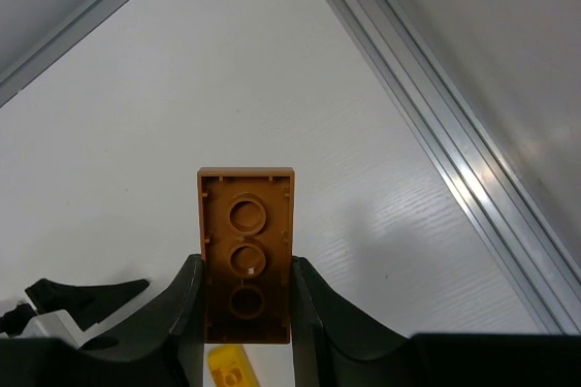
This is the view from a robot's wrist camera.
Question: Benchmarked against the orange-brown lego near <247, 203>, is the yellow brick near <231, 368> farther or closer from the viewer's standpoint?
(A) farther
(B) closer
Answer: (A) farther

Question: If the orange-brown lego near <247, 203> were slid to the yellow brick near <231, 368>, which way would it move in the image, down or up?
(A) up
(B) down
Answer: (B) down

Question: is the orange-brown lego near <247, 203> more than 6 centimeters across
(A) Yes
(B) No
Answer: (B) No

